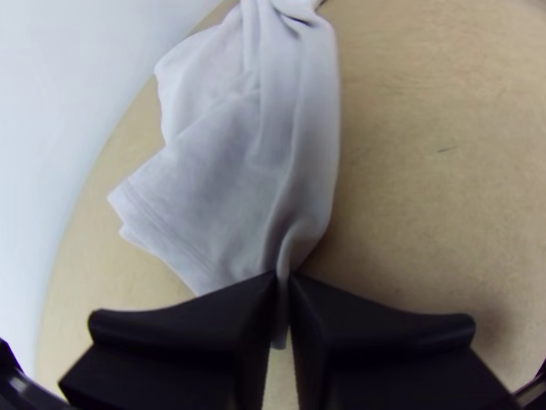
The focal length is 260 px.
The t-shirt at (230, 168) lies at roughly 6.1 inches from the camera.
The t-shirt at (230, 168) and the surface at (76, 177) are 16.6 inches apart.
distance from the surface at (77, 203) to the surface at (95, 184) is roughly 2.5 inches
